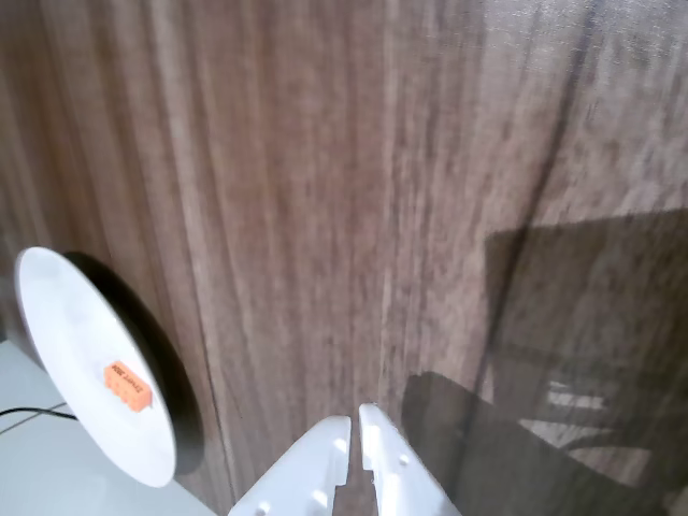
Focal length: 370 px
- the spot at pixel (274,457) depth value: 20.6 centimeters
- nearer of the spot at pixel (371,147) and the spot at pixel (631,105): The spot at pixel (631,105)
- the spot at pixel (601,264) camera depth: 8.8 centimeters
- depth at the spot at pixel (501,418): 11.7 centimeters
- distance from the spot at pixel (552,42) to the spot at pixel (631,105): 2.1 centimeters
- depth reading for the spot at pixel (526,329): 10.3 centimeters
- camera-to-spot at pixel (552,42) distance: 8.0 centimeters
